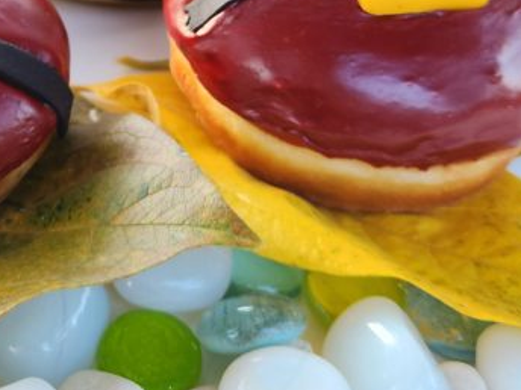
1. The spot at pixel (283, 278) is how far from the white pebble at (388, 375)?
About 33mm.
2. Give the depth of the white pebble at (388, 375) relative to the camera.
About 258mm.
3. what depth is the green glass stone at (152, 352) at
About 266mm.
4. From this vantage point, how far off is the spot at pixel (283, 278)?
About 284mm.
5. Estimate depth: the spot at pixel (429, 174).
About 289mm.
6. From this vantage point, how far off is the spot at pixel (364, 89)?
About 281mm.
